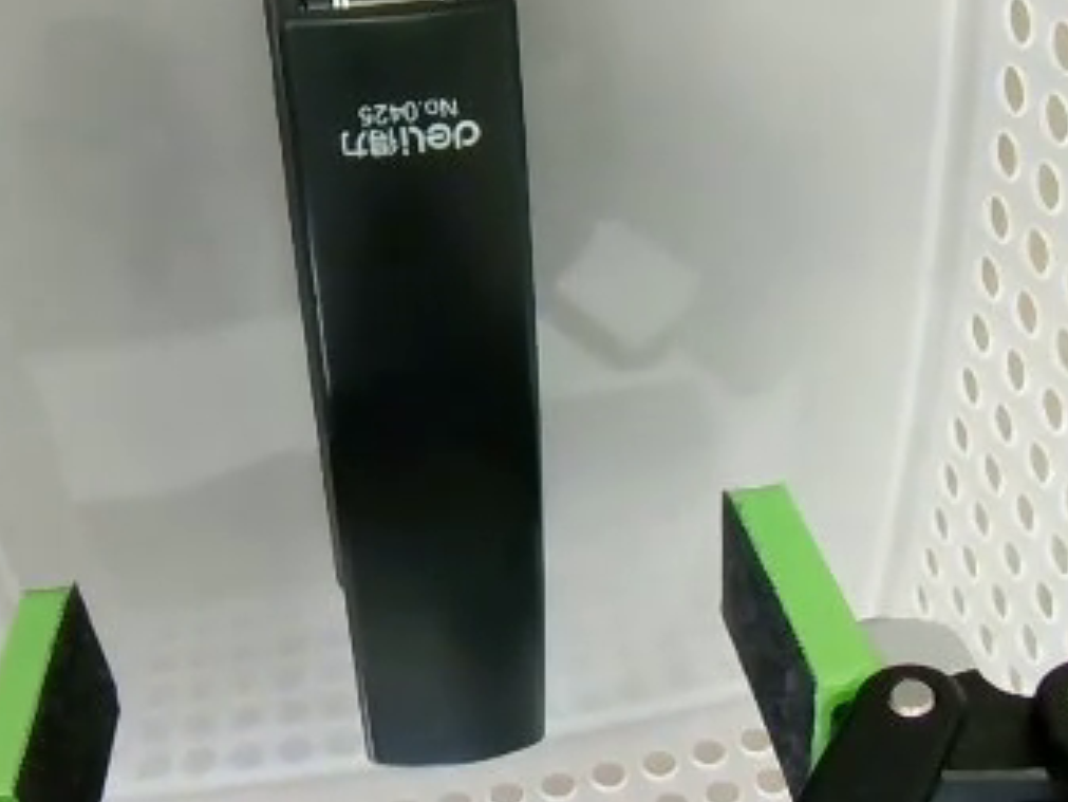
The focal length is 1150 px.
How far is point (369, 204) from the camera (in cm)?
13.1
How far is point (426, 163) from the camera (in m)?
0.130
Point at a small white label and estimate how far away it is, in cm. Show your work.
Position in the image: (638, 305)
Endpoints: (597, 327), (658, 246)
Size in the image = sqrt((658 - 597)^2 + (327 - 246)^2) = 101 px
Physical size ≈ 1.7 cm
Distance = focal length * physical size / size in the image = 1150 * 1.7 / 101 = 19.4 cm
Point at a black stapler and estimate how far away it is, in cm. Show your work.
Position in the image: (407, 410)
Endpoints: (309, 358), (533, 335)
Size in the image = sqrt((533 - 309)^2 + (358 - 335)^2) = 225 px
Physical size ≈ 2.7 cm
Distance = focal length * physical size / size in the image = 1150 * 2.7 / 225 = 13.8 cm
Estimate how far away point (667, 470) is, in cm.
21.0
